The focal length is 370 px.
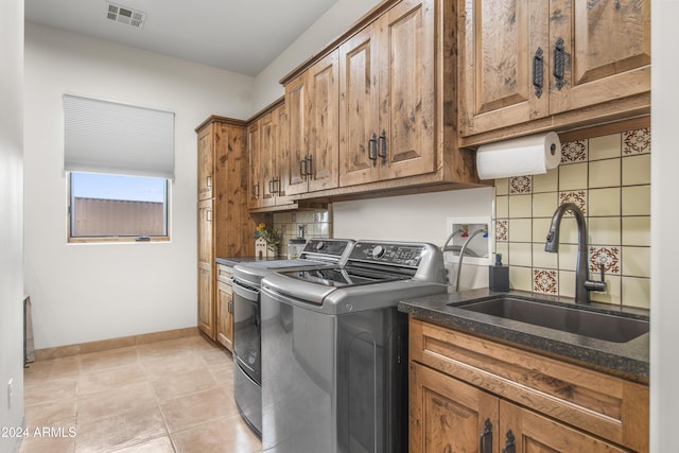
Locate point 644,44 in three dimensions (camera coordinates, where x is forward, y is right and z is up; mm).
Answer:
(1016, 843, 504)

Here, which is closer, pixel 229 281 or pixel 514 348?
pixel 514 348

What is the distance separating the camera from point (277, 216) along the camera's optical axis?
12.5 ft

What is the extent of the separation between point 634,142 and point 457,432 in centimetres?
115

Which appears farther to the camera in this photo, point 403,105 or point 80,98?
point 80,98

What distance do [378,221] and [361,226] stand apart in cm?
19

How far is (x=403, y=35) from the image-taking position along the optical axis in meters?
1.69

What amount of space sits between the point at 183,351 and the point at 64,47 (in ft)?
9.78

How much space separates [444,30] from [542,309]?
119 cm

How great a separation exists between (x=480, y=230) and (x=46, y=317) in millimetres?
3690

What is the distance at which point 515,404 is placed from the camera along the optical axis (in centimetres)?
103

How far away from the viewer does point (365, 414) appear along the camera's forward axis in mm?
1401

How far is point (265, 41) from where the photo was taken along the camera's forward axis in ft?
11.5

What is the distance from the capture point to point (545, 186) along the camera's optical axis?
1.53 m

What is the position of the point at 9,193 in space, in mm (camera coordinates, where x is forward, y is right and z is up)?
(1699, -1527, 152)

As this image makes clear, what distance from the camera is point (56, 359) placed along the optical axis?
10.7 ft

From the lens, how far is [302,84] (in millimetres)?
2439

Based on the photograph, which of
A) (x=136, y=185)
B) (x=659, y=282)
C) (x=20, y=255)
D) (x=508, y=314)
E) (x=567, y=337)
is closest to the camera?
(x=659, y=282)

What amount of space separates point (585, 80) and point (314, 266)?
162cm

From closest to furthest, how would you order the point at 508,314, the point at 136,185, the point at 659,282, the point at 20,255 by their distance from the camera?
the point at 659,282 < the point at 508,314 < the point at 20,255 < the point at 136,185

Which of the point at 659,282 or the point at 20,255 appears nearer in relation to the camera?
the point at 659,282

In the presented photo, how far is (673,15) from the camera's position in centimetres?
59

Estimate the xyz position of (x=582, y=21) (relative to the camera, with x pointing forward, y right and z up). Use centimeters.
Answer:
(115, 76, 64)
